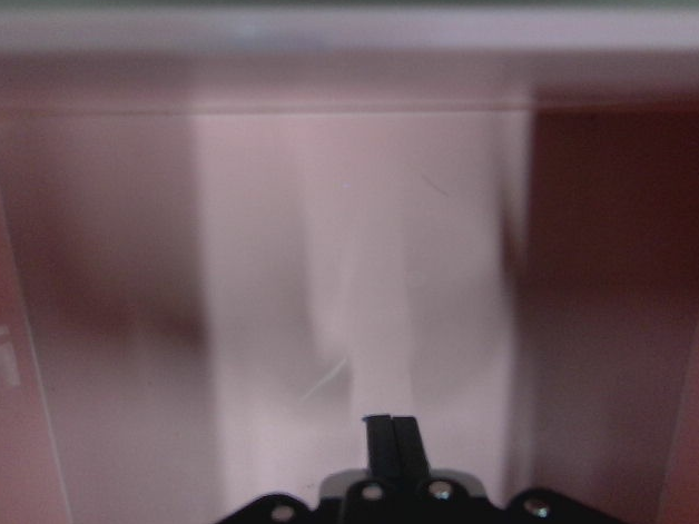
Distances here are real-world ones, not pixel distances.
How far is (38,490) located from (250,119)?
0.455ft

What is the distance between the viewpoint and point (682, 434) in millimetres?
180

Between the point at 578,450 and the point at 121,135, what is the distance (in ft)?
0.598

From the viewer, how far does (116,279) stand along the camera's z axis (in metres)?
0.159

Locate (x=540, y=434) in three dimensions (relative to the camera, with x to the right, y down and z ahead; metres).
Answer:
(0.067, 0.060, 0.180)

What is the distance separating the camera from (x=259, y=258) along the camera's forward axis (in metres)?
0.159

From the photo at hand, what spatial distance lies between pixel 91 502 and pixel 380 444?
114 mm

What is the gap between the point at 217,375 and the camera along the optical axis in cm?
17.0

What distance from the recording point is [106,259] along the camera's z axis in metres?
0.158

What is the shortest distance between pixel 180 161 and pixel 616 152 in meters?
0.129

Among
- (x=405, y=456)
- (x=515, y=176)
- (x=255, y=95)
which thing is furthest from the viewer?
(x=515, y=176)

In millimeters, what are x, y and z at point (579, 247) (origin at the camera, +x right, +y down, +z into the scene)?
(72, -5, 162)

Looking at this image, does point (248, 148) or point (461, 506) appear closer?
point (461, 506)

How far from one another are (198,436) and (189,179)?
0.087 metres

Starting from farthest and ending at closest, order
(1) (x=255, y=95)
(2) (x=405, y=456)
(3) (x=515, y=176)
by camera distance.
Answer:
(3) (x=515, y=176) > (2) (x=405, y=456) > (1) (x=255, y=95)

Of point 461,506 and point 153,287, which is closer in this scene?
point 461,506

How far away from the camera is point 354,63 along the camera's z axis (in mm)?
63

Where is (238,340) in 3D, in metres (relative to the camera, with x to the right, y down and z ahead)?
(-0.036, 0.025, 0.167)

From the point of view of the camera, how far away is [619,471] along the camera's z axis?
0.186 metres

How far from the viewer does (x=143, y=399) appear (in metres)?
0.171

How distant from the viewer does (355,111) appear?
148mm

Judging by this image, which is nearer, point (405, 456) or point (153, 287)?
point (405, 456)

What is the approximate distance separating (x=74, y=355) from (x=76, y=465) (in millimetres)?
42
